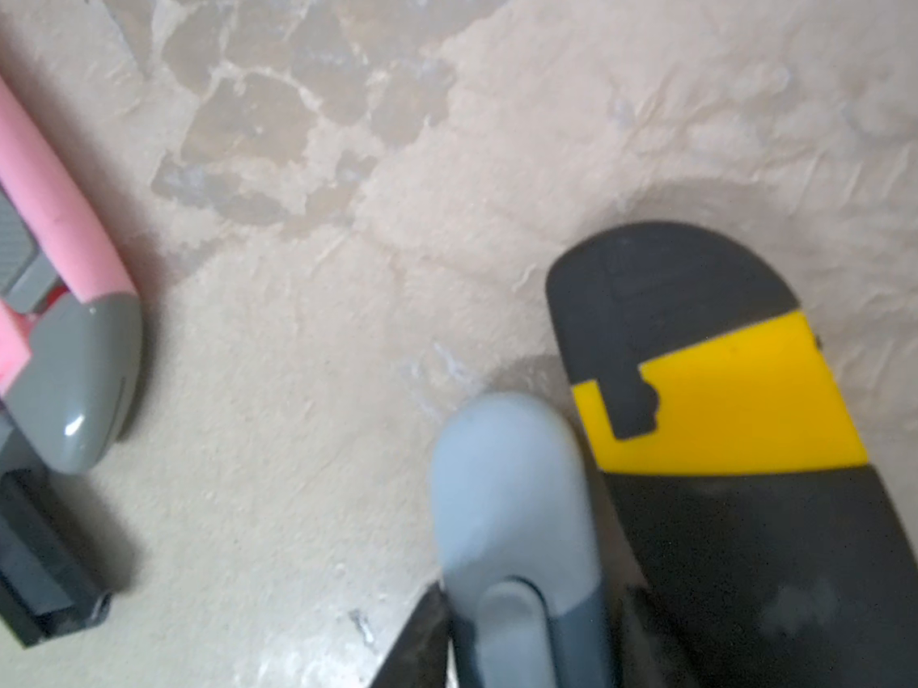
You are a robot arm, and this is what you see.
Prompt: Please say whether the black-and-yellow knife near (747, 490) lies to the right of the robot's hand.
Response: yep

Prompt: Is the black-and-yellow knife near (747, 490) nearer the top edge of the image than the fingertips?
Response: yep

